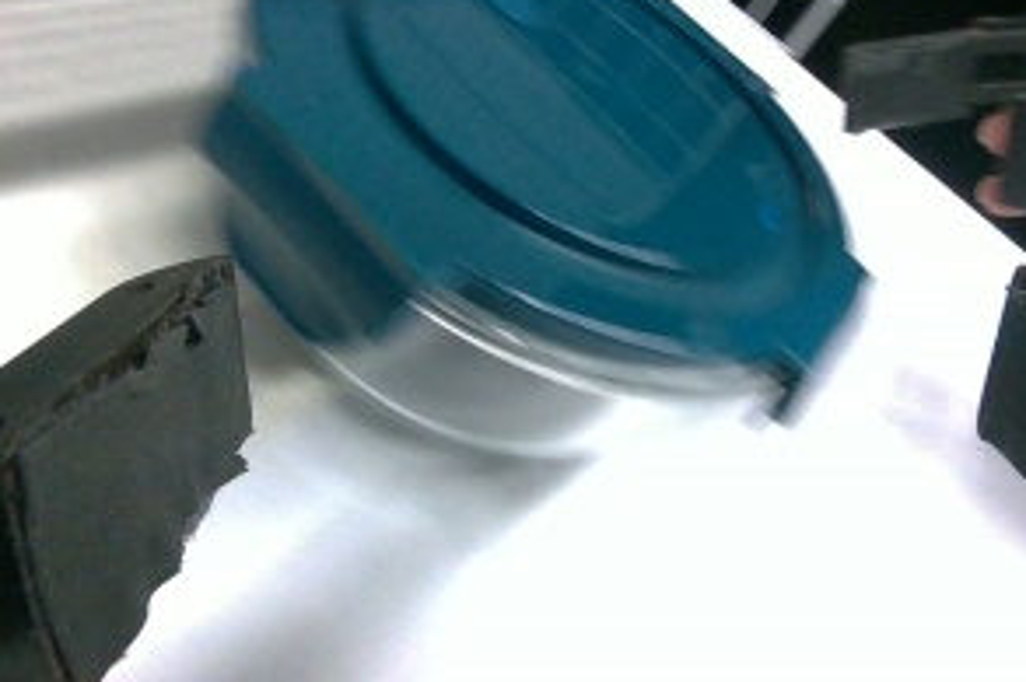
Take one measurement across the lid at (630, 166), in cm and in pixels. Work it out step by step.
Real size: about 14.0 cm
Edges: (256, 29), (841, 243)
Apparent size = sqrt((841 - 256)^2 + (243 - 29)^2) = 623 px
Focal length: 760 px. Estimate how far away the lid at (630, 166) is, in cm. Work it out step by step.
Depth = focal length * real size / apparent size = 760 * 14.0 / 623 = 17.1 cm
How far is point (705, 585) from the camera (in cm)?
20.0
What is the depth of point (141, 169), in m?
0.19
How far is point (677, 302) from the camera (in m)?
0.15
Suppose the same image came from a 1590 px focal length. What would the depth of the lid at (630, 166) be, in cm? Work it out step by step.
Depth = focal length * real size / apparent size = 1590 * 14.0 / 623 = 35.7 cm
